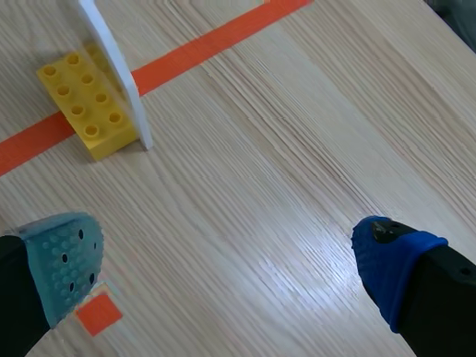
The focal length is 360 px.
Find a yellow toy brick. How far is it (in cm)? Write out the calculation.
Pixel: (80, 85)
Edges: (65, 57), (118, 149)
Span in the image = √((118 - 65)² + (149 - 57)²) = 106 px
Physical span ≈ 6.6 cm
Depth = focal length × physical span / span in the image = 360 × 6.6 / 106 = 22.4 cm
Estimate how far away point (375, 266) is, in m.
0.108
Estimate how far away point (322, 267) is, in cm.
25.4
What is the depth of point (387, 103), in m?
0.306
